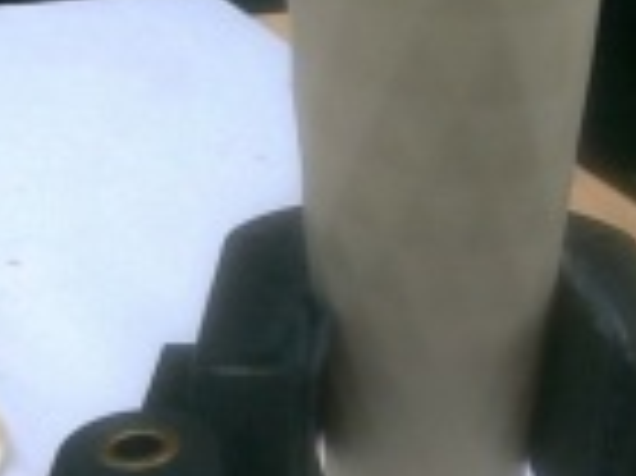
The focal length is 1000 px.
Please identify which of pixel (391,171) and pixel (121,217) is nearest the camera.
1. pixel (121,217)
2. pixel (391,171)
2. pixel (391,171)
5.3 cm — is pixel (327,167) closer than that to the camera?
1. No
2. Yes
1. No
Which is at a greater distance from the camera, pixel (199,208) or pixel (327,272)?
1. pixel (327,272)
2. pixel (199,208)
2. pixel (199,208)
How much distance separates the camera from pixel (587,405)?
1. 36.7 cm
2. 17.2 cm
3. 78.1 cm
4. 8.1 cm
4. 8.1 cm
Give me the depth of pixel (395,272).
1. 8.2 cm
2. 33.8 cm
3. 16.6 cm
4. 4.0 cm
1. 8.2 cm
